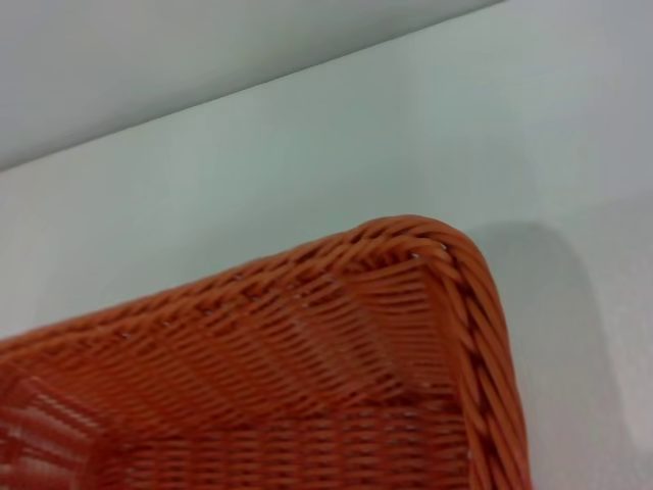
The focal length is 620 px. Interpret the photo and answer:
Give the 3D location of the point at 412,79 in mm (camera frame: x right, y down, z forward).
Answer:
(54, -113, 420)

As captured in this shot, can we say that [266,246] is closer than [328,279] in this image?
No

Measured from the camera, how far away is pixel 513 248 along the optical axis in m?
0.339

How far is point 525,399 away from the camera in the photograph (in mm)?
305

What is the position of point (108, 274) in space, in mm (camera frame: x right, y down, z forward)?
(-174, 21, 481)

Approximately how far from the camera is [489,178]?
0.363 metres

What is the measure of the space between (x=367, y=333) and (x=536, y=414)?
9.2 cm

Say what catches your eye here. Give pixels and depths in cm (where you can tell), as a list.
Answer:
- basket [449,266]
- table [305,152]: 43.7 cm

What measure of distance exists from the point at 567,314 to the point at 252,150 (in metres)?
0.256

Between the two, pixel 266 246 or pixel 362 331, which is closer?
pixel 362 331

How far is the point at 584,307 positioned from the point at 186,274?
26.6cm

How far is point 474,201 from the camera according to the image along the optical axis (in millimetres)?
361

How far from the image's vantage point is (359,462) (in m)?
0.317

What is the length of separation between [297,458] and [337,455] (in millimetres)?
24

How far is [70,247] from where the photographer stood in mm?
517

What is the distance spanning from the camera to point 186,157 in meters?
0.494

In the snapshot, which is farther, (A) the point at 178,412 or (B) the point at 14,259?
(B) the point at 14,259

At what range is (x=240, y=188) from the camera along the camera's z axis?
452 millimetres
